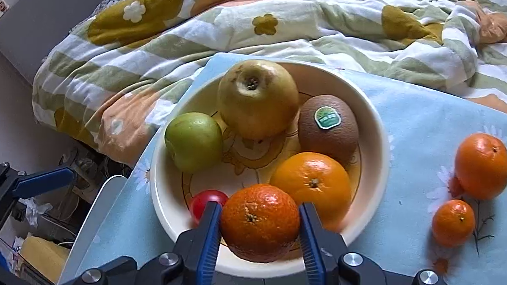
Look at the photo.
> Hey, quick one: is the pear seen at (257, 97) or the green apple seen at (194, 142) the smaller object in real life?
green apple
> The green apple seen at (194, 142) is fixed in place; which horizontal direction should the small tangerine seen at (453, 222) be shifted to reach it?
left
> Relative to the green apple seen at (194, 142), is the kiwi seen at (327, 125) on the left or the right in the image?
right
